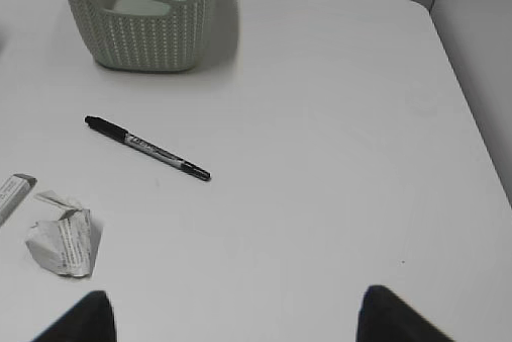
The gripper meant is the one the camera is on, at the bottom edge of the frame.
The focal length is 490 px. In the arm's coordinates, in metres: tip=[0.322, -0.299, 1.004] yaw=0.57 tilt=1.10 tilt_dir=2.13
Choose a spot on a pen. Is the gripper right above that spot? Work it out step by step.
Pen: pixel (100, 125)
Going straight down, the gripper lands: below the image
Gap right in the image ~ -0.121 m
Gap up in the image ~ 0.317 m
Image right, in the arm's axes = (cos(yaw), sin(yaw)) = (cos(0.57), sin(0.57)) = (0.842, 0.540)
Image up, in the arm's axes = (-sin(yaw), cos(yaw)) = (-0.540, 0.842)
Move = gap right * image right + gap up * image up = -0.121 * (0.842, 0.540) + 0.317 * (-0.540, 0.842) = (-0.273, 0.202) m
New position = tip + move = (0.322, -0.299) + (-0.273, 0.202) = (0.049, -0.097) m
Length of the move = sqrt((-0.273)**2 + 0.202**2) = 0.340 m
Lined up (within 0.02 m)? 0.340 >= 0.02, so no
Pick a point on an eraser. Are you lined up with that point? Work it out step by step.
Eraser: pixel (17, 186)
Going straight down, the gripper lands: below the image
Gap right in the image ~ -0.176 m
Gap up in the image ~ 0.234 m
Image right, in the arm's axes = (cos(yaw), sin(yaw)) = (cos(0.57), sin(0.57)) = (0.842, 0.540)
Image up, in the arm's axes = (-sin(yaw), cos(yaw)) = (-0.540, 0.842)
Move = gap right * image right + gap up * image up = -0.176 * (0.842, 0.540) + 0.234 * (-0.540, 0.842) = (-0.275, 0.102) m
New position = tip + move = (0.322, -0.299) + (-0.275, 0.102) = (0.047, -0.197) m
Length of the move = sqrt((-0.275)**2 + 0.102**2) = 0.293 m
Lined up (within 0.02 m)? 0.293 >= 0.02, so no
